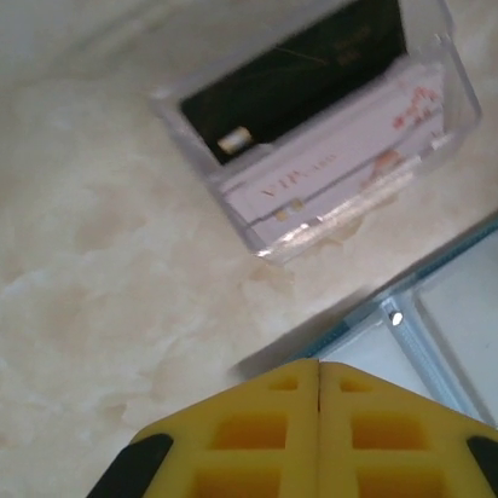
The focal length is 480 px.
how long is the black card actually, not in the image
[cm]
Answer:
8.3
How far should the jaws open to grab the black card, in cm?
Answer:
2.9
